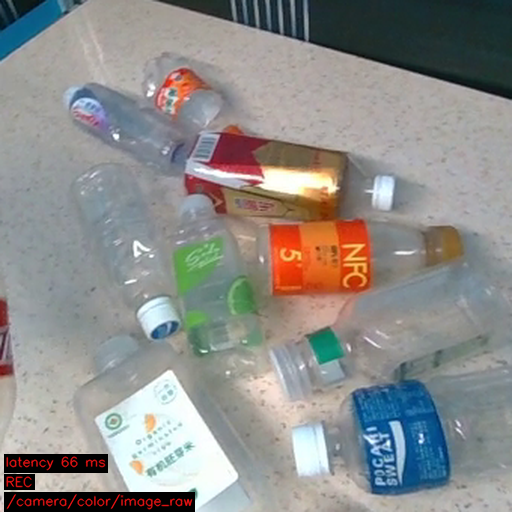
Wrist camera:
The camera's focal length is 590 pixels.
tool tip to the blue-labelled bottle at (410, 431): 11.7 in
